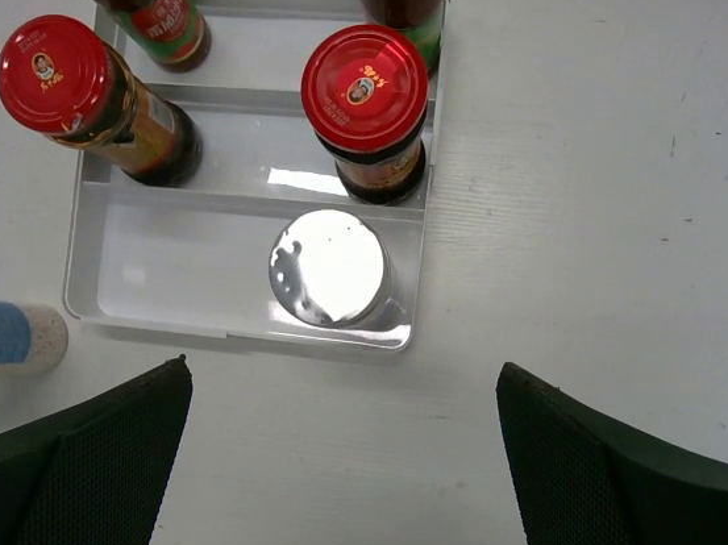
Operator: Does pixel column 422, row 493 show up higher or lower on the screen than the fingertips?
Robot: Lower
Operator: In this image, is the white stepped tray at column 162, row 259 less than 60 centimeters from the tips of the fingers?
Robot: Yes
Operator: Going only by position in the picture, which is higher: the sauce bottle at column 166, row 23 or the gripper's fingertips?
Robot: The sauce bottle at column 166, row 23
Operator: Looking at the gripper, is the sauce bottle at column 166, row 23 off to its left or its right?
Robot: Left
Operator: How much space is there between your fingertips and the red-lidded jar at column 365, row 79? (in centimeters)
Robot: 18.1 centimeters
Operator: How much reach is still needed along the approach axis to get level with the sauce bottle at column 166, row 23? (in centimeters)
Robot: 30.6 centimeters
